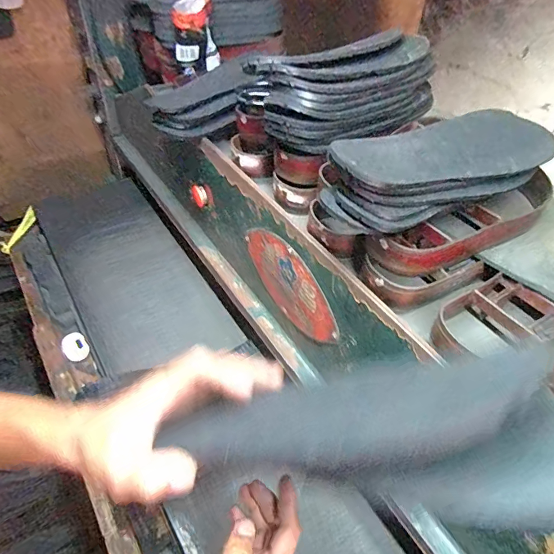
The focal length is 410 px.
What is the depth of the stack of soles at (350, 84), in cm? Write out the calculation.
Edges: (263, 107), (433, 73)
Real size ≈ 23.4 cm
Apparent size = √((433 − 263)² + (107 − 73)²) = 173 px
Depth = focal length × real size ÷ apparent size = 410 × 23.4 ÷ 173 = 55.5 cm
